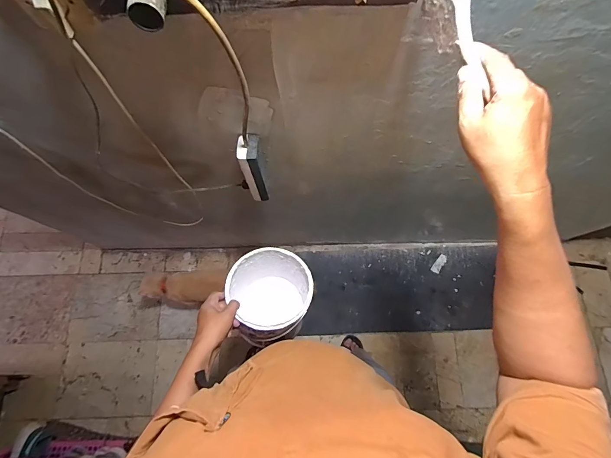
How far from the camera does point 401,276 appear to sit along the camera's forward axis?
1570 millimetres

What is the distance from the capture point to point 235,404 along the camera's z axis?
33.9cm

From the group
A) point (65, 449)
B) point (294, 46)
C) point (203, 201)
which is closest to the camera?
point (294, 46)

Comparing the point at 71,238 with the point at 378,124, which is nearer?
the point at 378,124

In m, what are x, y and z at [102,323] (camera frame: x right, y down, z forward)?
(-1.002, 0.465, 1.632)

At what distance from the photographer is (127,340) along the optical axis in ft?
5.25

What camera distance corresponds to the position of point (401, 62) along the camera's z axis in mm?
502

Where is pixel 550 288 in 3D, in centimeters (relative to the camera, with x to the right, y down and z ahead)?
(23.5, 5.7, 31.6)

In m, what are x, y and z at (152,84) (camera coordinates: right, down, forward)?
(-0.243, -0.230, 0.524)

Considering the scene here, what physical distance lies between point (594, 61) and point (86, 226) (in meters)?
1.98

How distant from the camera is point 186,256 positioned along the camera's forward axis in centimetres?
165.7

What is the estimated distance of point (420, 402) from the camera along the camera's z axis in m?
1.44

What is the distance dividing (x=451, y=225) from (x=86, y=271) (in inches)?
72.97

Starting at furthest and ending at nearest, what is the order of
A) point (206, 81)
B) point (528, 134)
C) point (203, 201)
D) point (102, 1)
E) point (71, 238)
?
point (71, 238), point (203, 201), point (206, 81), point (102, 1), point (528, 134)

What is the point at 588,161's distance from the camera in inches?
32.63

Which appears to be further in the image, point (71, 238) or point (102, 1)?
point (71, 238)

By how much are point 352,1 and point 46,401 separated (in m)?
2.06

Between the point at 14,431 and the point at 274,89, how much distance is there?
198.6 cm

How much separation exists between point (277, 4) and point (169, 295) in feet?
4.11

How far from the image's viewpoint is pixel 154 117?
1.963 feet

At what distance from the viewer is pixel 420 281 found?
1.56 metres

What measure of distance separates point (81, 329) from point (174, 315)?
19.64 inches

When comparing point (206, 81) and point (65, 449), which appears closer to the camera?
point (206, 81)
